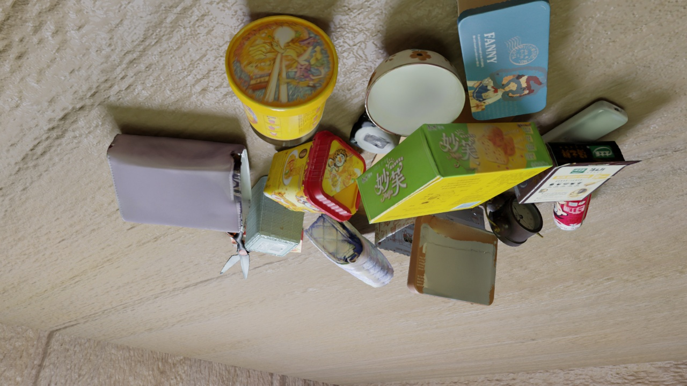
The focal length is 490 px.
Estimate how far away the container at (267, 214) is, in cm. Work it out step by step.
Edges: (267, 176), (267, 253)
Actual size ≈ 13.7 cm
Apparent size = 253 - 176 = 77 px
Depth = focal length · actual size / apparent size = 490 · 13.7 / 77 = 87.2 cm
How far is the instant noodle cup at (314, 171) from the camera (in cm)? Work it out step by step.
Edges: (267, 176), (360, 197)
Actual size ≈ 14.6 cm
Apparent size = √((360 - 267)² + (197 - 176)²) = 95 px
Depth = focal length · actual size / apparent size = 490 · 14.6 / 95 = 75.3 cm
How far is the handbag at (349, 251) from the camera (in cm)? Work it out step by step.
Edges: (316, 219), (387, 284)
Actual size ≈ 18.7 cm
Apparent size = √((387 - 316)² + (284 - 219)²) = 96 px
Depth = focal length · actual size / apparent size = 490 · 18.7 / 96 = 95.4 cm
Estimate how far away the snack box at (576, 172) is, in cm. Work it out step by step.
Edges: (513, 189), (639, 160)
Actual size ≈ 18.3 cm
Apparent size = √((639 - 513)² + (189 - 160)²) = 129 px
Depth = focal length · actual size / apparent size = 490 · 18.3 / 129 = 69.5 cm
